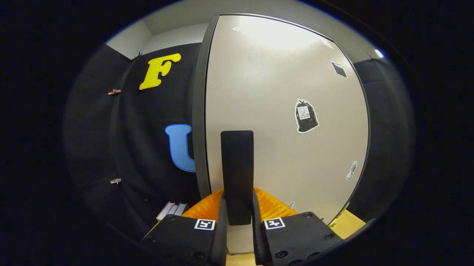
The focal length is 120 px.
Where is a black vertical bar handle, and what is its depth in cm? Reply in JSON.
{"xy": [236, 139], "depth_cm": 10.7}
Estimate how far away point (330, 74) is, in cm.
14.9
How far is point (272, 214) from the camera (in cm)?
7.8
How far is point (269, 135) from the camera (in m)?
0.149
